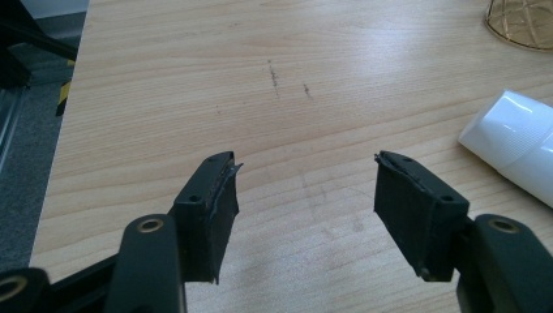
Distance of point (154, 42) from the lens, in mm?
238mm
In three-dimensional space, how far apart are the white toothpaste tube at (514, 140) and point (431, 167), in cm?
4.1cm
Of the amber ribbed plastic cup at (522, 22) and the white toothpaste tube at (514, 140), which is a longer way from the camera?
The amber ribbed plastic cup
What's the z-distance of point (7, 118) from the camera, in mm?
1066mm
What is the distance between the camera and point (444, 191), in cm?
7.4cm
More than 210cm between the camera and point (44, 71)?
No
